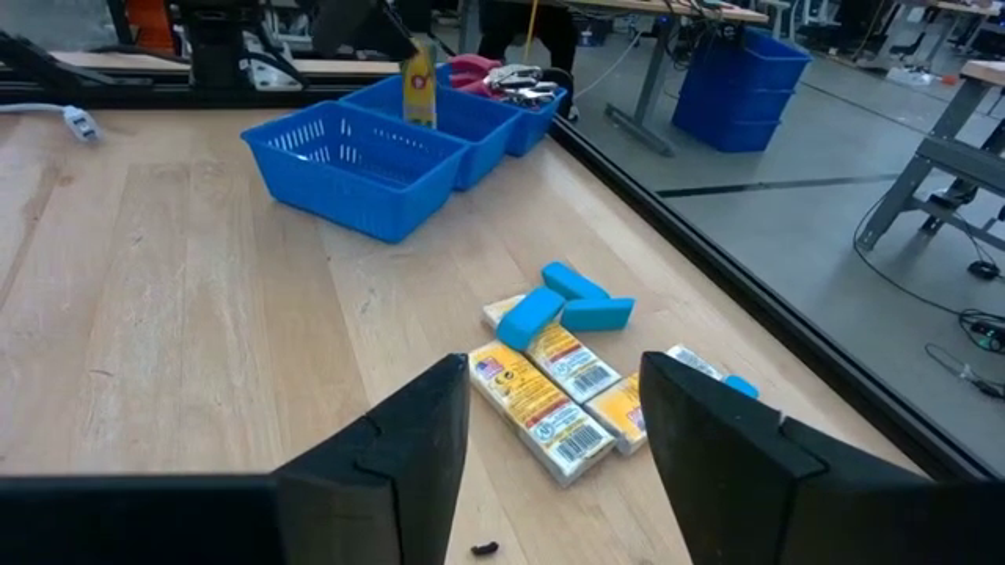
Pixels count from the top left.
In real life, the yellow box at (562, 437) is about 9.5 cm long.
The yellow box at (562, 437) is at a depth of 26.8 cm.
